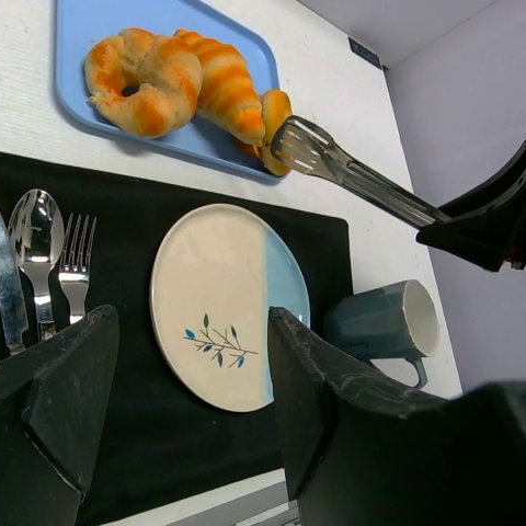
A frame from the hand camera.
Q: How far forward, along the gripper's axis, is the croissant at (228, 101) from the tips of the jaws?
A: 331 millimeters
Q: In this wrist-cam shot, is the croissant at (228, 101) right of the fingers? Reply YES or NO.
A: YES
